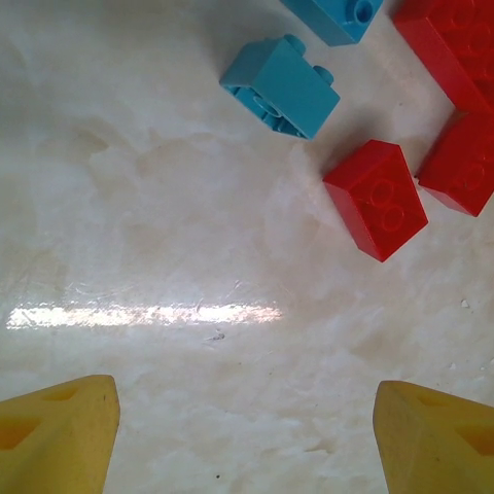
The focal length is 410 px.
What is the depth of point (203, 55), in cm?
15.4
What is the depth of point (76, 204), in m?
0.156
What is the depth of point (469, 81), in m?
0.180
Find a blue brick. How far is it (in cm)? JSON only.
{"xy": [288, 93], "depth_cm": 14.0}
